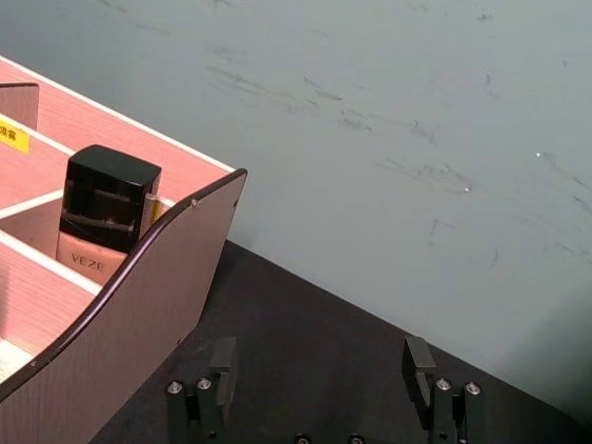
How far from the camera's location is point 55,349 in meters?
0.157

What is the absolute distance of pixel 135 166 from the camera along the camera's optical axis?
202 millimetres

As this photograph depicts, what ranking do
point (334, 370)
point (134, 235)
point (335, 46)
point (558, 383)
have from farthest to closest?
point (558, 383), point (335, 46), point (334, 370), point (134, 235)

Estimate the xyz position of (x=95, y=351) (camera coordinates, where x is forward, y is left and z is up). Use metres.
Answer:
(0.184, 0.089, -0.058)

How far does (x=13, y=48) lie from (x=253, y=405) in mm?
478

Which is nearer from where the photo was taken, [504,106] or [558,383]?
[504,106]

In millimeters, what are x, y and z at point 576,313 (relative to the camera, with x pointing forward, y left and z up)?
(377, -260, -84)

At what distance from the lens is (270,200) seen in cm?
43.6

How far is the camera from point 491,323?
0.407 meters

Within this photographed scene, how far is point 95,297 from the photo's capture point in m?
0.180

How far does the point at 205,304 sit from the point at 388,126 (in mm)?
224

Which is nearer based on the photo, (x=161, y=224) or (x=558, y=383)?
(x=161, y=224)

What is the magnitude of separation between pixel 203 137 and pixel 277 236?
130 millimetres

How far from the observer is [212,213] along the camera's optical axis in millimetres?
244

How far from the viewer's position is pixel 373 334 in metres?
0.389

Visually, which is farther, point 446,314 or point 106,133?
point 446,314

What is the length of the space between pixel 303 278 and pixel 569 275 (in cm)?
25.5

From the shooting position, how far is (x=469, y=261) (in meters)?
0.391

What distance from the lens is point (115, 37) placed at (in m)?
0.427

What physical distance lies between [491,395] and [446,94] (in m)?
0.273

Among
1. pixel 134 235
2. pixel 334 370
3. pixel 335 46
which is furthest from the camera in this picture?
pixel 335 46

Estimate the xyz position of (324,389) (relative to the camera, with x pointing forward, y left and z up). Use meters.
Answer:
(0.312, -0.021, -0.126)

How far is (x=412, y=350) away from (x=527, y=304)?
0.970ft
